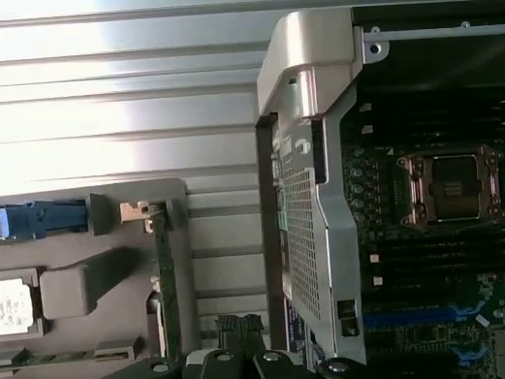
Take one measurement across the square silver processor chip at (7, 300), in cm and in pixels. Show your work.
True size ~ 4.9 cm
Edges: (5, 280), (11, 333)
Size in pixels = sqrt((11 - 5)**2 + (333 - 280)**2) = 53 px
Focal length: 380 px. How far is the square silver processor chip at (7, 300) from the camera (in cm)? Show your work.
Depth = focal length * true size / size in pixels = 380 * 4.9 / 53 = 35.1 cm
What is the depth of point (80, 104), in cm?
37.2
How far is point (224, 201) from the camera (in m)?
0.37
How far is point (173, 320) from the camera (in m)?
0.32
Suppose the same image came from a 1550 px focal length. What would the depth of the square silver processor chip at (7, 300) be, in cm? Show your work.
Depth = focal length * true size / size in pixels = 1550 * 4.9 / 53 = 143.3 cm
